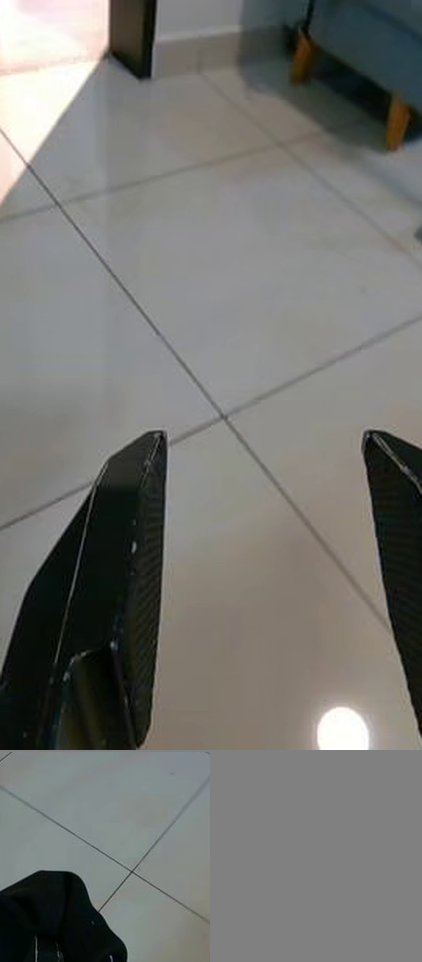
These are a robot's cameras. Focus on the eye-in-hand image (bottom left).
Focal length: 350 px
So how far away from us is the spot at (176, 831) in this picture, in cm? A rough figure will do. ~102 cm
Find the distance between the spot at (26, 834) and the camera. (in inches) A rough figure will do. ~37 in
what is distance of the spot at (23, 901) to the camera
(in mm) ~113 mm
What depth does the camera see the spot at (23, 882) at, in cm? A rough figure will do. ~14 cm
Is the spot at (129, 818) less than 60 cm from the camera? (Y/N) N
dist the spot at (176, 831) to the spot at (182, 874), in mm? ~131 mm
